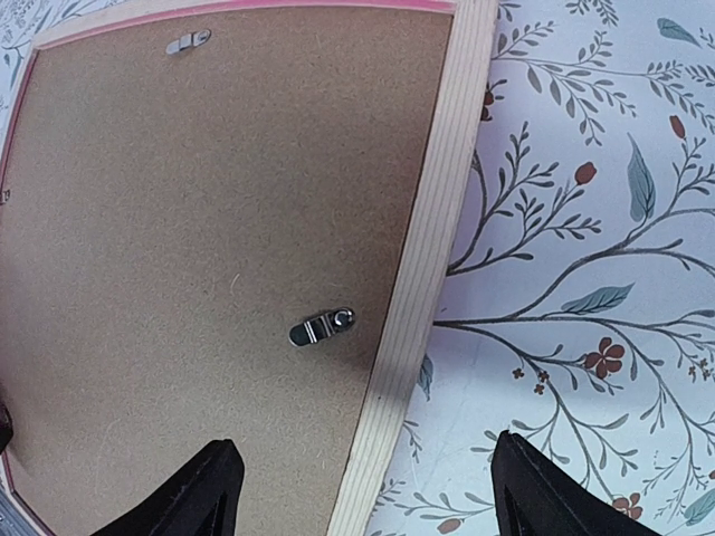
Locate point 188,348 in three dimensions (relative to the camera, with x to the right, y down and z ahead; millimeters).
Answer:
(-73, 35, 148)

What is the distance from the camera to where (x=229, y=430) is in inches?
5.67

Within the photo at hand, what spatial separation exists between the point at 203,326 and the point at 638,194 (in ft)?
0.582

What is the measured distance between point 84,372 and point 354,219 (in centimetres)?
17.5

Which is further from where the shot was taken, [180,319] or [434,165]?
[180,319]

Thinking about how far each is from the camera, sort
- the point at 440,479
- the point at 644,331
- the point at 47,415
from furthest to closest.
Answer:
1. the point at 47,415
2. the point at 440,479
3. the point at 644,331

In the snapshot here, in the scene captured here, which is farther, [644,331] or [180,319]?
[180,319]

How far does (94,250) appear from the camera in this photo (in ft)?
0.537

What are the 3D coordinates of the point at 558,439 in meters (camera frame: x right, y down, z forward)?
(0.076, 0.067, 0.123)

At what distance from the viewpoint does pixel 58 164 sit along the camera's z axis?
17.4 cm

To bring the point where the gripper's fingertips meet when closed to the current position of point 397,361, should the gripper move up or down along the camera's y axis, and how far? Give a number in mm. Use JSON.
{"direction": "up", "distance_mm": 21}

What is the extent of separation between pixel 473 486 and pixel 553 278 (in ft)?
0.288

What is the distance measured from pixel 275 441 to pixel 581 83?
0.185m

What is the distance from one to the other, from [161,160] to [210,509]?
14.2 centimetres

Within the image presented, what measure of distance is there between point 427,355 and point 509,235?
0.173 feet

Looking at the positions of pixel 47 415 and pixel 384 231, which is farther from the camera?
pixel 47 415

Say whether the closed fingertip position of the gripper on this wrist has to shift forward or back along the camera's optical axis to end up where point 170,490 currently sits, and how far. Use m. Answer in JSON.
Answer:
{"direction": "back", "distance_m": 0.029}

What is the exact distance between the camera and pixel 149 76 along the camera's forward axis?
15.5 cm

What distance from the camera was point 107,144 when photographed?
0.529ft

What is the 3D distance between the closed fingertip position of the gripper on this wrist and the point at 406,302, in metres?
0.052

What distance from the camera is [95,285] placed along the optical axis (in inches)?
6.44

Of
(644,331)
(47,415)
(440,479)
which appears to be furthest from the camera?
(47,415)

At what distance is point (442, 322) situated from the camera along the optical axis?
0.440 ft

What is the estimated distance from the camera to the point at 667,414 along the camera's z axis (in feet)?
0.361

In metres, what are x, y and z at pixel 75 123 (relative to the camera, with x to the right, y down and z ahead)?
(-0.168, -0.085, 0.171)

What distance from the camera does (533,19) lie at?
12.0 centimetres

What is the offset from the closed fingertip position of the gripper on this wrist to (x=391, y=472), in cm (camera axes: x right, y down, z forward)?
(1.2, 3.2, 4.6)
